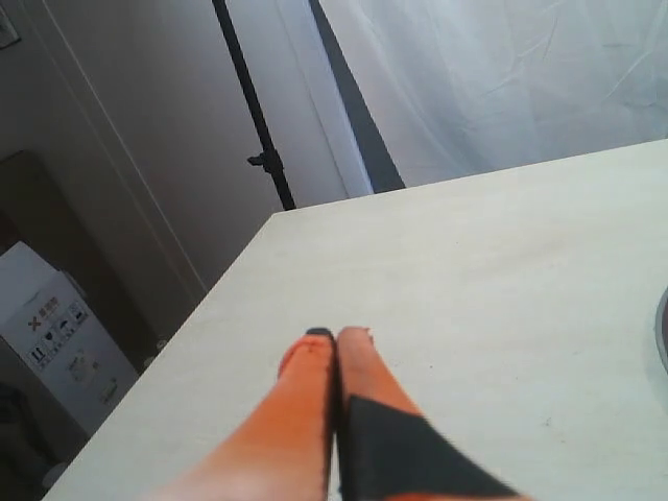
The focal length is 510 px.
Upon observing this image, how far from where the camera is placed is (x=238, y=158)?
130.5 cm

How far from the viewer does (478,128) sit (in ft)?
2.620

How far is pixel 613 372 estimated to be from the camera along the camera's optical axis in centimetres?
34.2

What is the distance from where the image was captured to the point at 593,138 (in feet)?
2.475

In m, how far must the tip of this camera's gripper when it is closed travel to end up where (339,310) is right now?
0.402

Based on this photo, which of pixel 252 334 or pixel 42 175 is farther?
pixel 42 175

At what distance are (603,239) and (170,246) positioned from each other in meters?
1.318

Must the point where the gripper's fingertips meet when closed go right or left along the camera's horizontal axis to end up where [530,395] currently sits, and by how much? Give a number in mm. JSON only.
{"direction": "right", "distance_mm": 132}

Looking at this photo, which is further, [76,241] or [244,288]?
[76,241]

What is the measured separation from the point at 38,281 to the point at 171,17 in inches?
29.45

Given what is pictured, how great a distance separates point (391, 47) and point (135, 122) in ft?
2.753

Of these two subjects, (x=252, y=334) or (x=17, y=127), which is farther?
(x=17, y=127)

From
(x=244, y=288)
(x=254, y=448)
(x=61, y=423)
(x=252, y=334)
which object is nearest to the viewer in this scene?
(x=254, y=448)

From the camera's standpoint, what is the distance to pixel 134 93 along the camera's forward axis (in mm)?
1300

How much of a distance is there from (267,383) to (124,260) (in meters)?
1.344

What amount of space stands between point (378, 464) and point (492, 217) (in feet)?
1.770

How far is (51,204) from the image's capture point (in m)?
1.532

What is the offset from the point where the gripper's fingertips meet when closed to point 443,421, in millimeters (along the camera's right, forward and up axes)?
(75, 236, -101)

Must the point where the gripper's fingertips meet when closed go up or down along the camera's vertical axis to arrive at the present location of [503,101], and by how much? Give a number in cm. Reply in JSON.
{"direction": "up", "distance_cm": 21.8}

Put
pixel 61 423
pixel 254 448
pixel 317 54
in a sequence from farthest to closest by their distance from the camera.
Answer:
1. pixel 61 423
2. pixel 317 54
3. pixel 254 448

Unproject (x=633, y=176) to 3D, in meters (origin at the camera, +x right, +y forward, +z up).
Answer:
(0.319, 0.550, 0.054)

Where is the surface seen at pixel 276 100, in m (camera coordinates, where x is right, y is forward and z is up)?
(-0.121, 1.112, 0.274)

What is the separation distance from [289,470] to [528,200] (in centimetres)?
56.8

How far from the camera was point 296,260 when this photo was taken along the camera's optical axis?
652mm

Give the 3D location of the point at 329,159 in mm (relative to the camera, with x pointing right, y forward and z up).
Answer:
(-6, 1145, 152)

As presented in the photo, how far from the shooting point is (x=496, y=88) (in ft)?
2.485

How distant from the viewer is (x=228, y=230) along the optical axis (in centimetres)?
145.5
